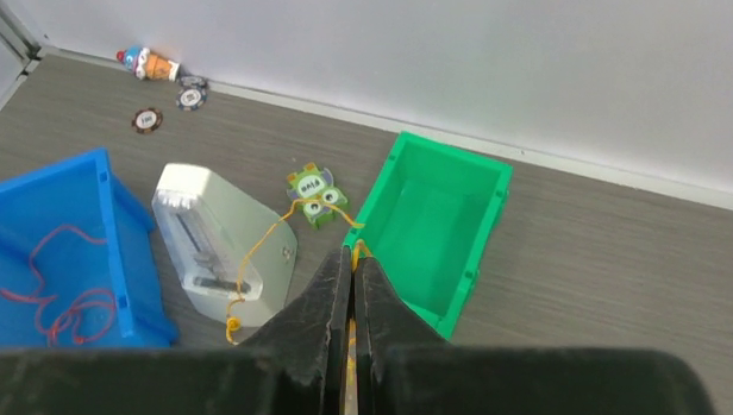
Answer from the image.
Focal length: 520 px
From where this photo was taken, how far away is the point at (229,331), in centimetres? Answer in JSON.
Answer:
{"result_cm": 52.0}
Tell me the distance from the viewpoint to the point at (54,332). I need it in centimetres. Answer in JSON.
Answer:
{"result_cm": 52.4}
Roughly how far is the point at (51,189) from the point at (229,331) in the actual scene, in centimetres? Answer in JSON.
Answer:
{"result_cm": 23.1}
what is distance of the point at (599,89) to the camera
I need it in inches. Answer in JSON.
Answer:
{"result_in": 20.1}
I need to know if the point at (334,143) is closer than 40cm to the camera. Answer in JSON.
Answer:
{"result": false}
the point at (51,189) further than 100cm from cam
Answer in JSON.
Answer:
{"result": false}
